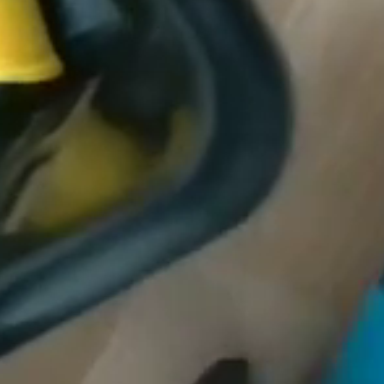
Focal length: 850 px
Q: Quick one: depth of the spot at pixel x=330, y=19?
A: Roughly 0.092 m.
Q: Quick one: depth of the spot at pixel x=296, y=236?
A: Roughly 0.099 m.
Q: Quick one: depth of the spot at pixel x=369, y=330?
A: Roughly 0.091 m.
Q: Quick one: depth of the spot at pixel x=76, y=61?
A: Roughly 0.094 m.
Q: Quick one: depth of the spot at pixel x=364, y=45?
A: Roughly 0.092 m.
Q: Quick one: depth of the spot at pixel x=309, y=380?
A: Roughly 0.103 m.
